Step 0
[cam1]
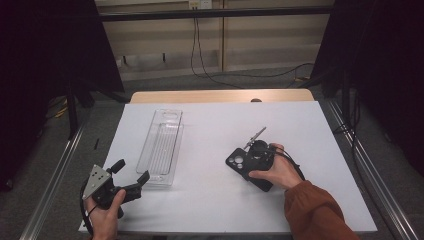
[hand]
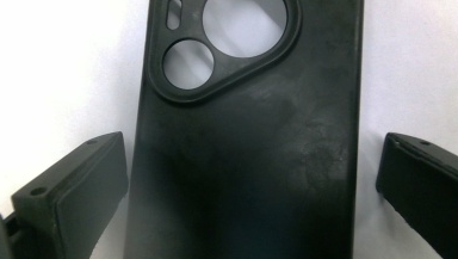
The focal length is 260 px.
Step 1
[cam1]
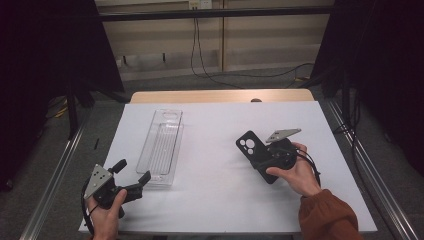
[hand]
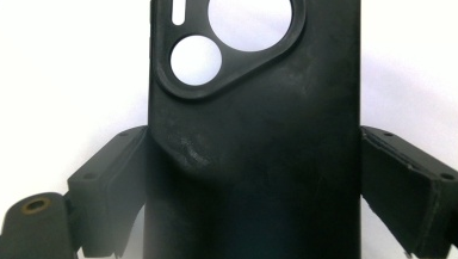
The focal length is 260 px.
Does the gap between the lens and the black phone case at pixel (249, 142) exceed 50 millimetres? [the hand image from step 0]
Yes
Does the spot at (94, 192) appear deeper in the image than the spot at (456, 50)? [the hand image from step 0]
No
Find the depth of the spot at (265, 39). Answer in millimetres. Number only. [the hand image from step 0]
102
